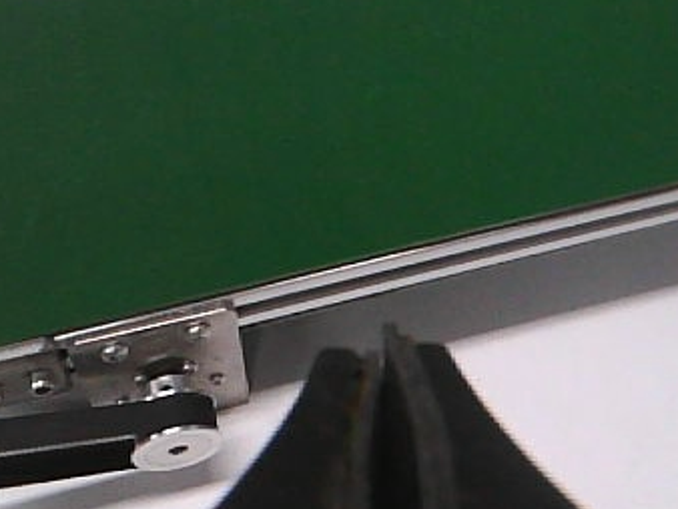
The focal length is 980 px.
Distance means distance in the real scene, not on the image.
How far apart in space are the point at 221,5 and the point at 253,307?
123mm

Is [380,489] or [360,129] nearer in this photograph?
[380,489]

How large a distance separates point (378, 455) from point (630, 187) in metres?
0.230

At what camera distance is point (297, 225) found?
1.017ft

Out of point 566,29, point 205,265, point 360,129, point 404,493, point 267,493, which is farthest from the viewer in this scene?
point 566,29

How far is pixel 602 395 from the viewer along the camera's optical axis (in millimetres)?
354

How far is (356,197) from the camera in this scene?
315mm

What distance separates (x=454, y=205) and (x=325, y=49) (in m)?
0.080

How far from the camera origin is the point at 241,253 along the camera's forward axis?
1.001 feet

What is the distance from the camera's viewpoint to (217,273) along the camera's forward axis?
0.301 meters

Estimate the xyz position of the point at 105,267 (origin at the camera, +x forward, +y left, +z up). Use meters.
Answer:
(0.303, 0.071, -0.004)

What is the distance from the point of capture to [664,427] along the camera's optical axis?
34.8cm

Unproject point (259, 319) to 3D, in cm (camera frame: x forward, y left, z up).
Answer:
(31.1, 2.5, -2.0)

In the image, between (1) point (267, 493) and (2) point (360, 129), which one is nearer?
(1) point (267, 493)

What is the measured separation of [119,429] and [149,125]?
0.101m

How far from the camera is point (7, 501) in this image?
0.338 meters

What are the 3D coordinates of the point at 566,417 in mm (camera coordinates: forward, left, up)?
(351, -81, -58)

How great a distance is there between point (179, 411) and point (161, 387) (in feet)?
0.037

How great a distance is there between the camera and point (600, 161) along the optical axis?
1.049 ft

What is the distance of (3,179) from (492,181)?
158 millimetres

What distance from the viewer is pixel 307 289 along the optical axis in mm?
306

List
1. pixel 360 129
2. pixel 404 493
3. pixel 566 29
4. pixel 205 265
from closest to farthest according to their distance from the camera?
pixel 404 493, pixel 205 265, pixel 360 129, pixel 566 29

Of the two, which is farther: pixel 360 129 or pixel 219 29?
pixel 219 29
